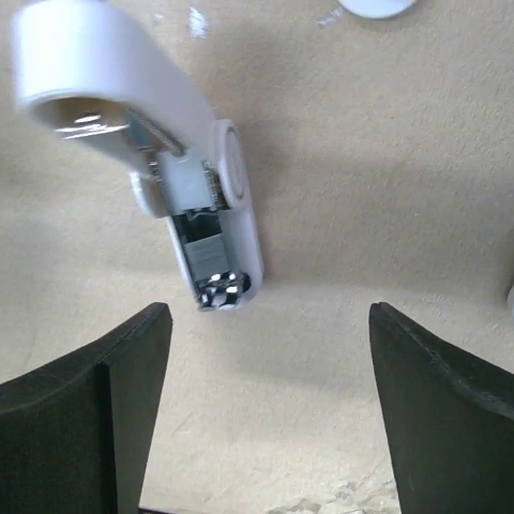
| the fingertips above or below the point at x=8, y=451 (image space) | Above. |
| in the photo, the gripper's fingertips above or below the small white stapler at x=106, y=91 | Below. |
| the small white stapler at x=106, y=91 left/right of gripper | Left. |
